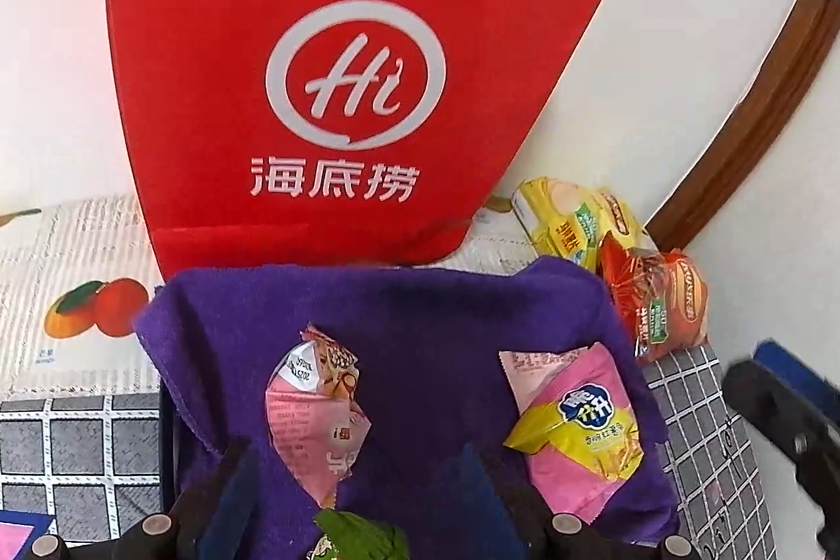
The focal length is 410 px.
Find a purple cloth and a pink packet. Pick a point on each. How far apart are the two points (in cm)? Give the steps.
Purple cloth: pixel (425, 336), depth ≈ 27.5 cm
Pink packet: pixel (318, 428), depth ≈ 18.9 cm
Offset across the image ≈ 7.8 cm
Depth offset = 27.5 - 18.9 = 8.6 cm
Straight-line distance = √(offset across the image² + depth offset²) = √(7.8² + 8.6²) = 11.6 cm
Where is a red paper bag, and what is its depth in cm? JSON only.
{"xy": [336, 64], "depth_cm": 14.9}
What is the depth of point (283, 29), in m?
0.129
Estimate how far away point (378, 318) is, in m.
0.265
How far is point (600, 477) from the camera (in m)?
0.210
